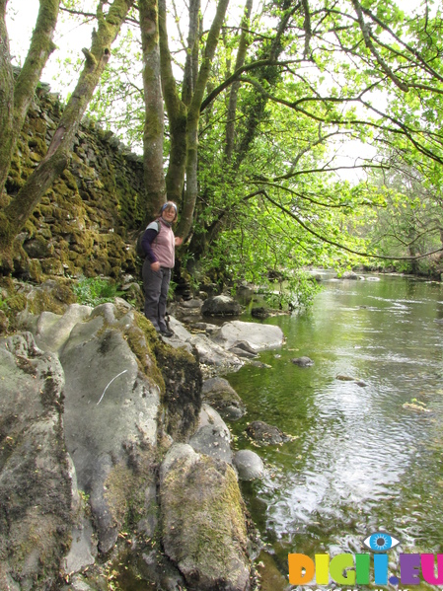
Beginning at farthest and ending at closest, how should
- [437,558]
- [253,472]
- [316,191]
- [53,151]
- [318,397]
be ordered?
[316,191], [318,397], [53,151], [253,472], [437,558]

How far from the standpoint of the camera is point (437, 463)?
4507 millimetres

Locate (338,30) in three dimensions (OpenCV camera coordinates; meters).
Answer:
(2.34, -5.30, 8.53)

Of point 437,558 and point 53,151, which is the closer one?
point 437,558

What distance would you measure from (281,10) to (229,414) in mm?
9463

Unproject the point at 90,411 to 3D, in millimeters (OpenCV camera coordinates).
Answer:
(-1068, 946, 3484)

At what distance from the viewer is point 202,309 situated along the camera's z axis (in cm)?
1303

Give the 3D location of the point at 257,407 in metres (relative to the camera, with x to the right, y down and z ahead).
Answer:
(0.49, 1.54, 5.87)

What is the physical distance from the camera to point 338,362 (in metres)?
8.37

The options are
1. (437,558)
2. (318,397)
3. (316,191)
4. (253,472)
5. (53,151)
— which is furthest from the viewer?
(316,191)

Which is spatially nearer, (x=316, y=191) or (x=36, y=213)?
(x=36, y=213)

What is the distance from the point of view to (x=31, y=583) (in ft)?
7.96

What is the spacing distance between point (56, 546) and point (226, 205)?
10667 mm

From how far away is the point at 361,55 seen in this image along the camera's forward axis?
7137mm

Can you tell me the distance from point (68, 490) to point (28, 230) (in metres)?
4.99

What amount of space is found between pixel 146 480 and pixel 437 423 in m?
4.02

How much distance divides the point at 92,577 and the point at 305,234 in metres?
10.1

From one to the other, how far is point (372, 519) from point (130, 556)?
1983 millimetres

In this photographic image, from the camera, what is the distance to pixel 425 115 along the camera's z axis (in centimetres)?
671

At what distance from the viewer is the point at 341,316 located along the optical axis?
1395cm

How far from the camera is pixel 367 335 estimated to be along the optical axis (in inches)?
427

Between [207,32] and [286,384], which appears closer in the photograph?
[286,384]

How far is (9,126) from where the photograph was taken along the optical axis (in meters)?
4.82
